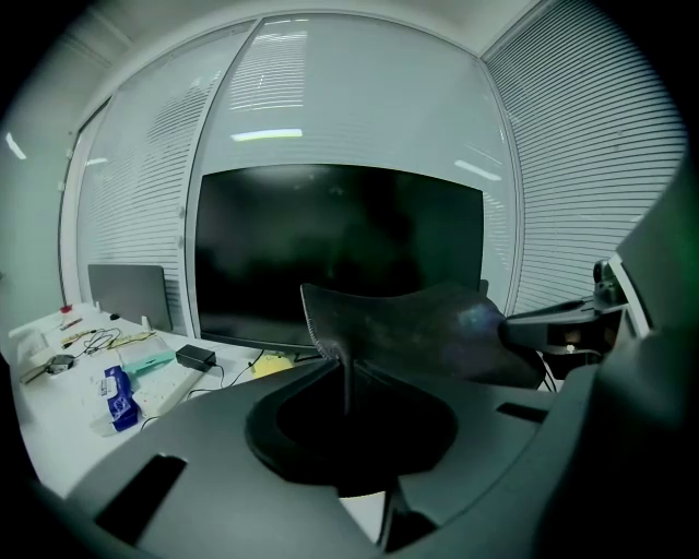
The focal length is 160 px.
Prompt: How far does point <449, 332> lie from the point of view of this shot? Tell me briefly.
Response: From where the picture was taken, point <449, 332> is about 15.7 centimetres away.

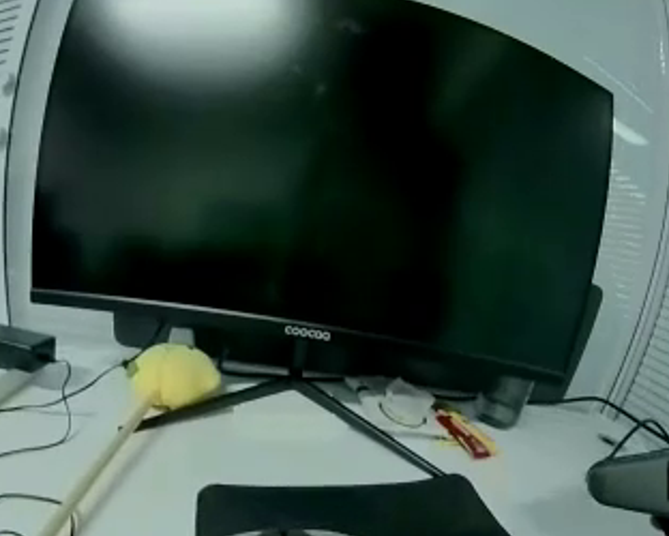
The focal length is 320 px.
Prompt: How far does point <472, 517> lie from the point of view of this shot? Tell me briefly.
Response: From where the picture was taken, point <472, 517> is about 21.4 centimetres away.

